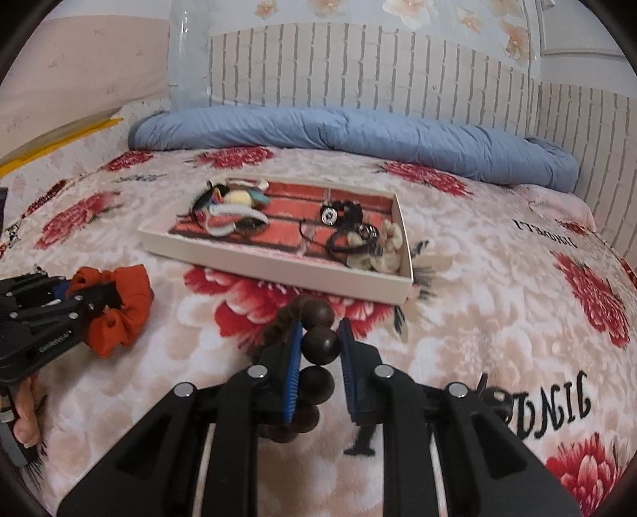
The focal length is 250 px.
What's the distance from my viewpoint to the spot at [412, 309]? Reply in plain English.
The camera is 23.8 cm from the spot at [412, 309].
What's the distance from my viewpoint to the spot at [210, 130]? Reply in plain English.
The camera is 76.3 cm from the spot at [210, 130].
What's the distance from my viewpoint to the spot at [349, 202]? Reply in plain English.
The camera is 38.2 cm from the spot at [349, 202].
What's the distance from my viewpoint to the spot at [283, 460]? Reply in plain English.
The camera is 11.6 cm from the spot at [283, 460].
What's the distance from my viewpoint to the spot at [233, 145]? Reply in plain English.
The camera is 78.3 cm from the spot at [233, 145].
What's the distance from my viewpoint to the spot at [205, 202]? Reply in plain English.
The camera is 32.9 cm from the spot at [205, 202].
